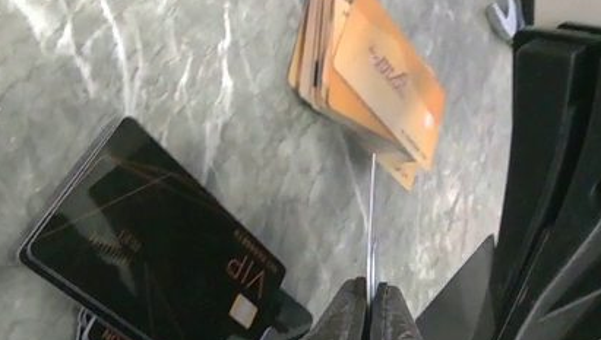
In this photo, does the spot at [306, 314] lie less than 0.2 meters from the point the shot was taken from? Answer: No
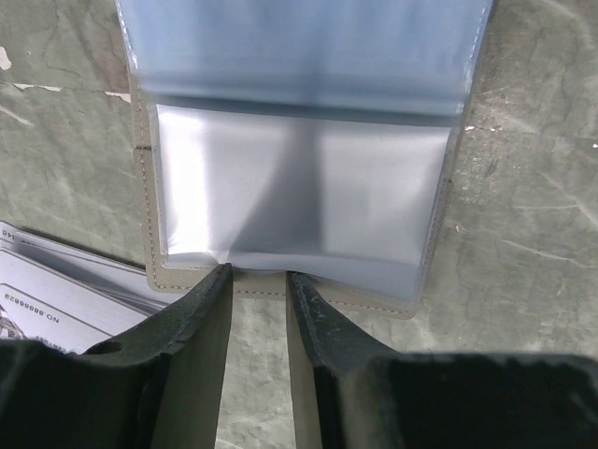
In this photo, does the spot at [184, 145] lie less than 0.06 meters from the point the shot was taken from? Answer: No
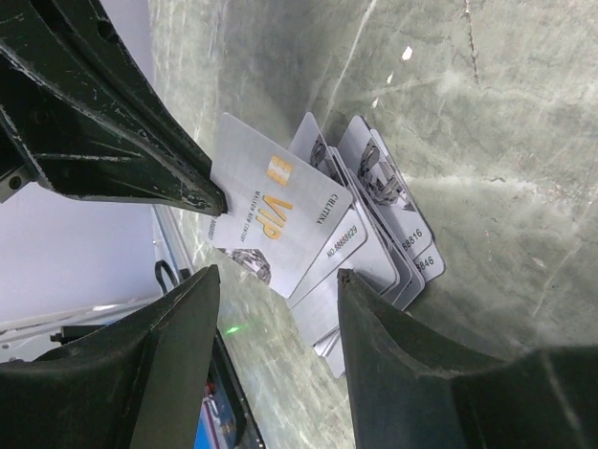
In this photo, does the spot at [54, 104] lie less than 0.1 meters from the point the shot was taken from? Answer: No
